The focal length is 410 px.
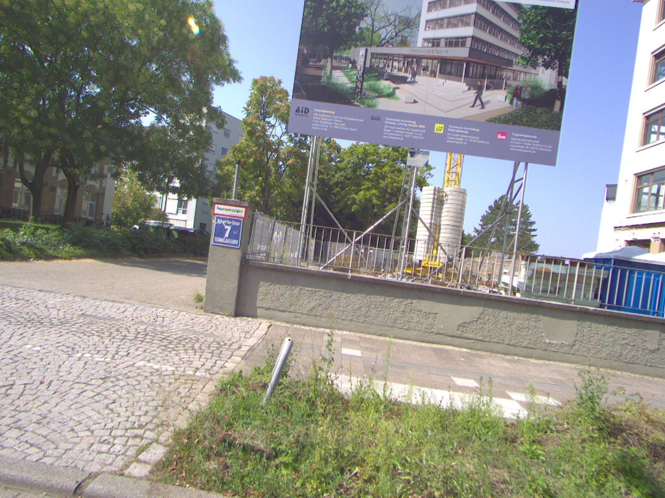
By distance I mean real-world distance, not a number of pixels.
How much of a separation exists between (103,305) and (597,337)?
830cm

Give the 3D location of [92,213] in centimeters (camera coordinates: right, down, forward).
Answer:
(-2116, -301, 3547)

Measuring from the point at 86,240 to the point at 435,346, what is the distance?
12074mm

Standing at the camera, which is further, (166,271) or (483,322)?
(166,271)

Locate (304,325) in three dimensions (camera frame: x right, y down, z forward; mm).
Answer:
(-504, 1297, 7209)

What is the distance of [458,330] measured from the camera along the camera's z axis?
7133 millimetres

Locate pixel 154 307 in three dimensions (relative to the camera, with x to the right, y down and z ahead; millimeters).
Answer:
(-3035, 966, 6870)

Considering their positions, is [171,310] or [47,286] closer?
[171,310]

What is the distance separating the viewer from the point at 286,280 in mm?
7217

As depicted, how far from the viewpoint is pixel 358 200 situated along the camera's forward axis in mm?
32738

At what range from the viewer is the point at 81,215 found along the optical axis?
3410cm

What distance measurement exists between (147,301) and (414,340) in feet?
15.8

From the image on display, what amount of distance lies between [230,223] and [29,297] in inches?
133

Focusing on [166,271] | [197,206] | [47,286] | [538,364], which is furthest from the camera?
[197,206]

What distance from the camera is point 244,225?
7.15 m

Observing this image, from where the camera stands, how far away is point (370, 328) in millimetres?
7172

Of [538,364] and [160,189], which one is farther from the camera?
[160,189]

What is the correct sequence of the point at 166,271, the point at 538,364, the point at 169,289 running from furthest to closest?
the point at 166,271 > the point at 169,289 > the point at 538,364

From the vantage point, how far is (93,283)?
8.53m

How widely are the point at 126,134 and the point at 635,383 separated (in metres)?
17.9

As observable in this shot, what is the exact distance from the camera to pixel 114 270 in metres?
11.2

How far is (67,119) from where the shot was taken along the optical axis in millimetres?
14571

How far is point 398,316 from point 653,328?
4229 millimetres
